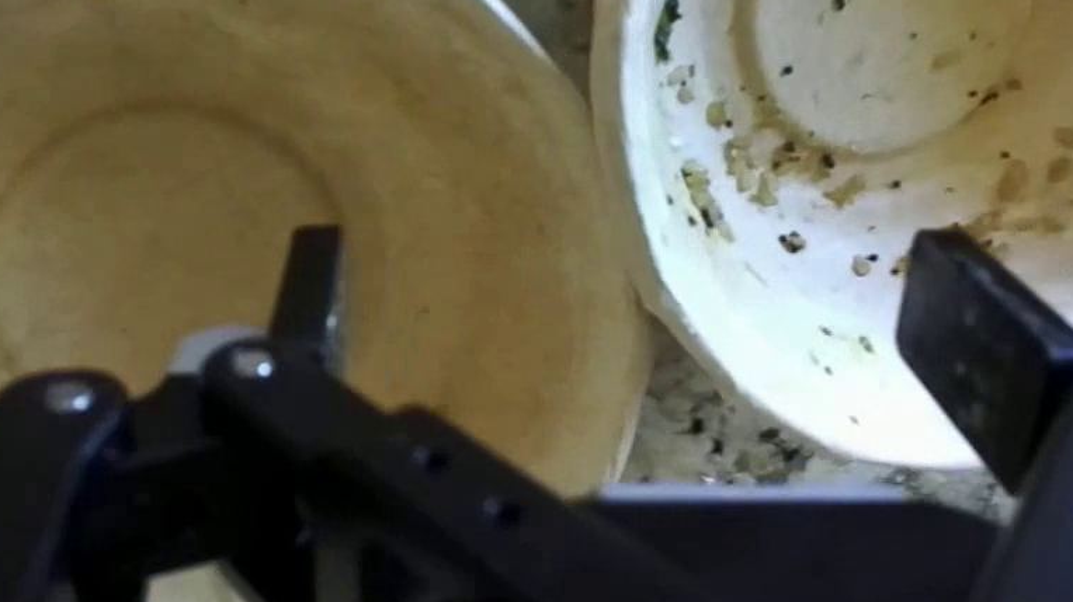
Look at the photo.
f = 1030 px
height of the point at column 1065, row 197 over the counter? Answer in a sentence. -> The point at column 1065, row 197 is 2.0 cm above the counter.
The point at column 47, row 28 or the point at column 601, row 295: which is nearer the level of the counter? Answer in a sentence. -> The one that's lower is the point at column 47, row 28.
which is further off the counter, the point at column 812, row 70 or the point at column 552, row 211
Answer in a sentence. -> Of the point at column 812, row 70 and the point at column 552, row 211, the point at column 552, row 211 is higher.
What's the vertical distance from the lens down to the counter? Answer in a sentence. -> The lens's height over the counter is 24.0 cm.
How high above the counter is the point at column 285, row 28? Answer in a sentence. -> The point at column 285, row 28 is 1.8 cm above the counter.
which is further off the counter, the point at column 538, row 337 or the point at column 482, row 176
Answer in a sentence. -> Of the point at column 538, row 337 and the point at column 482, row 176, the point at column 538, row 337 is higher.
